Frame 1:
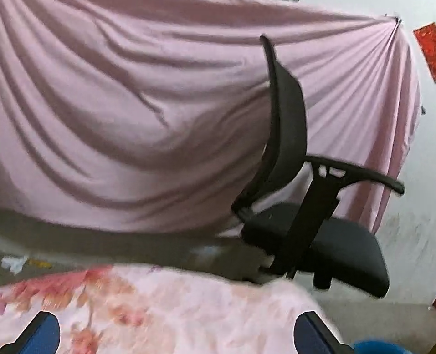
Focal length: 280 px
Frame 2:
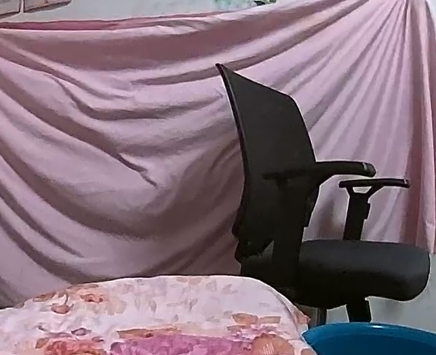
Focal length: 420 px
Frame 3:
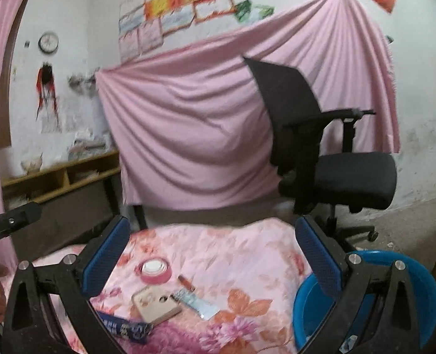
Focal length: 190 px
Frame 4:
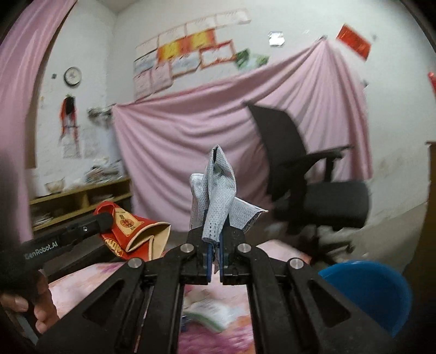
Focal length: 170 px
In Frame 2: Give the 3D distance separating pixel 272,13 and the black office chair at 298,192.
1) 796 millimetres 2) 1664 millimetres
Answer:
1
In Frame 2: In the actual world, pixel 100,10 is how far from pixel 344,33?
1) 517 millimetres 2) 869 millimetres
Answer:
2
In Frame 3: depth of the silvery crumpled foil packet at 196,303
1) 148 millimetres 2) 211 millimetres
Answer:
2
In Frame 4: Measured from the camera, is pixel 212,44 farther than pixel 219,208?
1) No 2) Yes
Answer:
2
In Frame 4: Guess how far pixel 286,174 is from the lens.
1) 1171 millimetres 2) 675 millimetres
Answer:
2
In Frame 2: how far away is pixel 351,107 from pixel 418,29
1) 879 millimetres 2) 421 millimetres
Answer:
2
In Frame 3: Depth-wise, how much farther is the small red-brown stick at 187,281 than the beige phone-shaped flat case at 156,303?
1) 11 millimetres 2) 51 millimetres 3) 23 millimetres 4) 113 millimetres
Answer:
2
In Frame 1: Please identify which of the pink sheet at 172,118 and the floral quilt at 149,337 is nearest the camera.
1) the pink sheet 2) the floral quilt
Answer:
2
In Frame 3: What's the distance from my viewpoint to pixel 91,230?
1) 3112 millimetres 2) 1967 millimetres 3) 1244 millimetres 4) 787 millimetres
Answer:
3
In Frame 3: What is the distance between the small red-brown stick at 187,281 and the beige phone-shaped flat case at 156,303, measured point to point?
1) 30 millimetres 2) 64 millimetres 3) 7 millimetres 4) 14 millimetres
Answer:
2
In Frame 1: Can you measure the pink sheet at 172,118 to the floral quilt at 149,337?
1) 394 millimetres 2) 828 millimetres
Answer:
2
